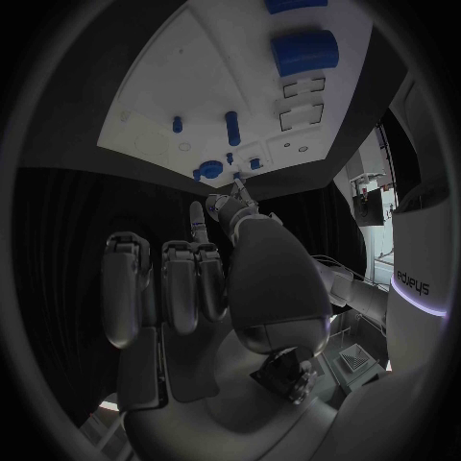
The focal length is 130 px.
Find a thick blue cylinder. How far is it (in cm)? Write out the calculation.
Position in the image: (230, 117)
Opposite edges: (230, 111), (235, 145)
Apparent span = √((235 - 230)² + (145 - 111)²) = 34 px
Actual span ≈ 4.1 cm
Distance from the camera = focal length × actual span / apparent span = 130 × 4.1 / 34 = 15.7 cm
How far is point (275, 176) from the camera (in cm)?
43.7
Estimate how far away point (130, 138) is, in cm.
15.7
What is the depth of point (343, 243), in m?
1.072
